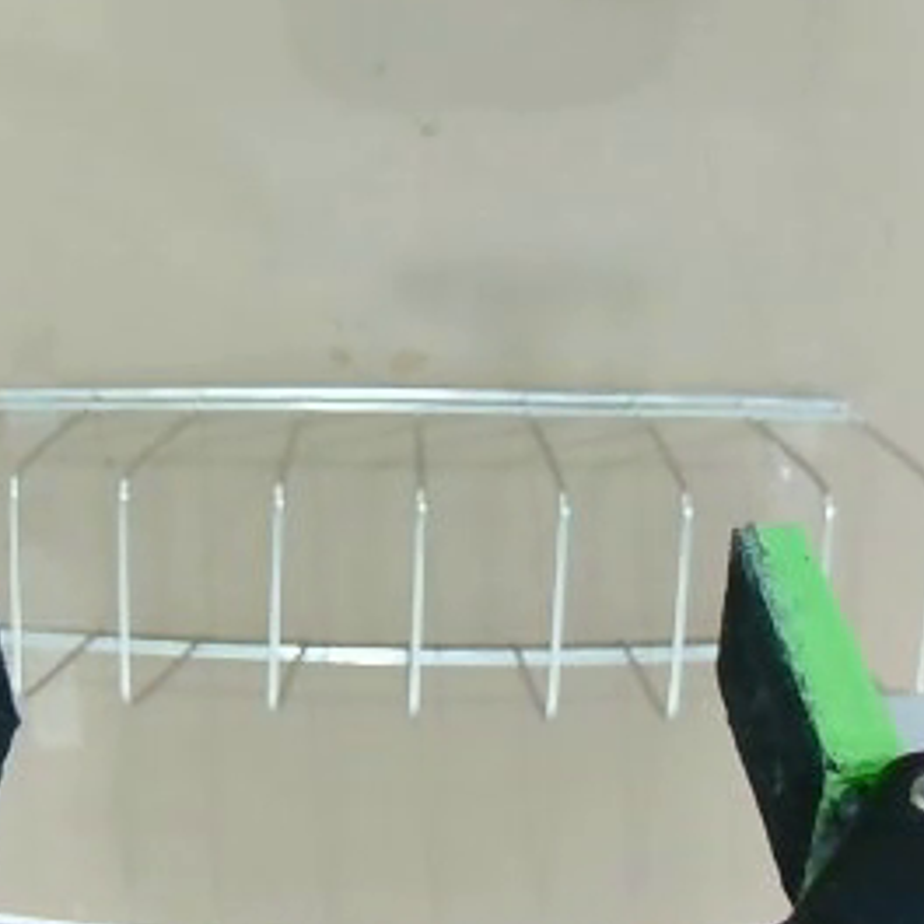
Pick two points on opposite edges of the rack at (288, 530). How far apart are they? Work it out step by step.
Physical span ~ 11.4 cm
Opposite edges: (410, 712), (417, 391)
Span in pixels = sqrt((417 - 410)**2 + (712 - 391)**2) = 321 px
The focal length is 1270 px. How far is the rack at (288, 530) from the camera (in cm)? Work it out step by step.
Distance from the camera = focal length * physical span / span in pixels = 1270 * 11.4 / 321 = 45.1 cm
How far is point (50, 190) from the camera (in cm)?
43.3
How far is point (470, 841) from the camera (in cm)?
43.2
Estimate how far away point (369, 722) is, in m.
0.432
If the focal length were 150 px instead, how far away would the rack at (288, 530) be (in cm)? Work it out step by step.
Distance from the camera = focal length * physical span / span in pixels = 150 * 11.4 / 321 = 5.3 cm
